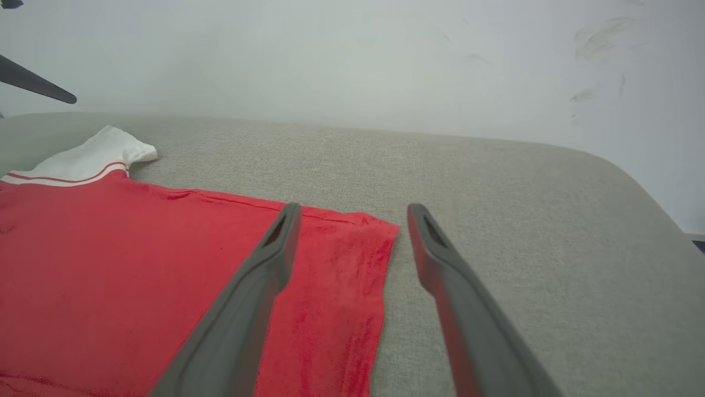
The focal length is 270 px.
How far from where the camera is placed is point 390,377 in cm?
15.9

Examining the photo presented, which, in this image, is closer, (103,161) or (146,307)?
(146,307)

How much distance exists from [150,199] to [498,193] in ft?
1.165

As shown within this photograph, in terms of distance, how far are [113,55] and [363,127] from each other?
1.816 feet

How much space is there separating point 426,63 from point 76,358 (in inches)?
21.55

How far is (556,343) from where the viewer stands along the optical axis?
0.173 meters

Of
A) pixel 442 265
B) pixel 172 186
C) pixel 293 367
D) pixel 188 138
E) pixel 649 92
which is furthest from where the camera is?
pixel 649 92

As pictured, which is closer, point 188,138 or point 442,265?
point 442,265

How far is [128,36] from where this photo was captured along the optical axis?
52.1 cm

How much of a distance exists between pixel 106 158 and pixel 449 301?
41.2 cm

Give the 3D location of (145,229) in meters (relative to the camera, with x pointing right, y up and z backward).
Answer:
(-0.182, -0.030, -0.235)

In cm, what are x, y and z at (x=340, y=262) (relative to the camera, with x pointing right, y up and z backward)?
(-0.8, -5.2, -20.7)

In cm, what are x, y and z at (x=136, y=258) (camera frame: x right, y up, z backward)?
(-17.3, -5.1, -21.4)

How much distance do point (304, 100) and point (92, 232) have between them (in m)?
0.406

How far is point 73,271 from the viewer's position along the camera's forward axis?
20.4 centimetres

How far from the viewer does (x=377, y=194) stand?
27.4 cm

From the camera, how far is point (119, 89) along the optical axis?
60.0cm

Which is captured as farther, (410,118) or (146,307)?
(410,118)

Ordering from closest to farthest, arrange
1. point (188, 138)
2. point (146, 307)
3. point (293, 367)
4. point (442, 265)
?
point (442, 265) → point (293, 367) → point (146, 307) → point (188, 138)

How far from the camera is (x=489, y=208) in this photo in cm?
26.3

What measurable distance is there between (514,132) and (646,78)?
0.700 feet

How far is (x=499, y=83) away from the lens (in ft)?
1.534

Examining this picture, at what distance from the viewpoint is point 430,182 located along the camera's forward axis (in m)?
0.291
